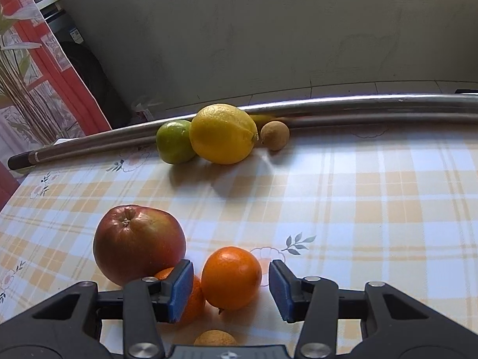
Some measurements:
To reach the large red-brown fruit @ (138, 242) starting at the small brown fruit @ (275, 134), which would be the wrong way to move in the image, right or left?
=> right
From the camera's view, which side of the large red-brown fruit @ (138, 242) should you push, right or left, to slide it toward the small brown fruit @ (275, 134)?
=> left
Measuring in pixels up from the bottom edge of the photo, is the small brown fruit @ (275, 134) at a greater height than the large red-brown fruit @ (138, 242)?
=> yes
